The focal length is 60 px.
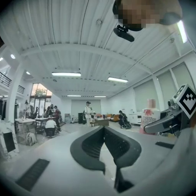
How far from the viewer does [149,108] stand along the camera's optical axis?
0.152 m

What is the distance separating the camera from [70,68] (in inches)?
89.73

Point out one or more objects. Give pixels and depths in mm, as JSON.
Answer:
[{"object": "bottle", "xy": [149, 115], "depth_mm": 142}]

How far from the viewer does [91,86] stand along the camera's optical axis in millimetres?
4345

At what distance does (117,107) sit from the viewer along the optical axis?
574.4 centimetres

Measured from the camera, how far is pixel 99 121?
2.382 meters

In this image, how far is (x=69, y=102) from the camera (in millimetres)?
5930

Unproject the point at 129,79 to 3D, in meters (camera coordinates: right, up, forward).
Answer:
(2.107, 1.241, 3.467)

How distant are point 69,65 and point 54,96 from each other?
5172mm

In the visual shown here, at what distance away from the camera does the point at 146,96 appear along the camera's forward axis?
294.3cm

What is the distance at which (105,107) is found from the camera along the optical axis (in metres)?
6.527

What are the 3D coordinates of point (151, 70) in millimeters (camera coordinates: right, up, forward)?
(2877, 1559, 2259)

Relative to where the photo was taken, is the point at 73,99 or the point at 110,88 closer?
the point at 110,88

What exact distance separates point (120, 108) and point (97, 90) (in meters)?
2.809

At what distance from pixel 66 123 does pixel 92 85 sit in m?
4.738

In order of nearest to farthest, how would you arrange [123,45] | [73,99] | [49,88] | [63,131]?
[123,45] < [63,131] < [49,88] < [73,99]

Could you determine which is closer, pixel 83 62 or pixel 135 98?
pixel 83 62

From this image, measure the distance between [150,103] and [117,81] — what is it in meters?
3.866
